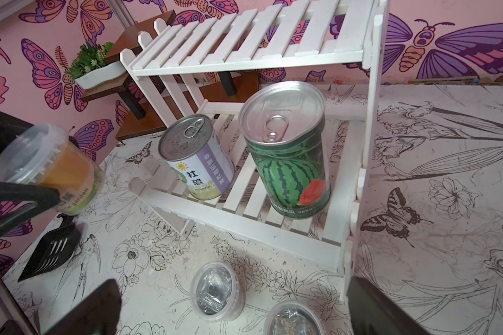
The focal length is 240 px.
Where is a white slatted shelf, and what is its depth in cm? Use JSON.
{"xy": [250, 34], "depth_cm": 25.0}
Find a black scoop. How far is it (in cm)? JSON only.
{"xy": [52, 253], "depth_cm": 55.3}
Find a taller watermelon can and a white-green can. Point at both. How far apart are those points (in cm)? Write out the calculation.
Taller watermelon can: pixel (286, 160), depth ≈ 19.6 cm
White-green can: pixel (198, 167), depth ≈ 28.2 cm
Difference in the image plane ≈ 8.6 cm
Depth difference = 28.2 − 19.6 = 8.6 cm
Straight-line distance = √(difference in the image plane² + depth difference²) = √(8.6² + 8.6²) = 12.2 cm
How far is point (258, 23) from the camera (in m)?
0.261
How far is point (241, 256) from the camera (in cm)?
40.1
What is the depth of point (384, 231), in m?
0.351
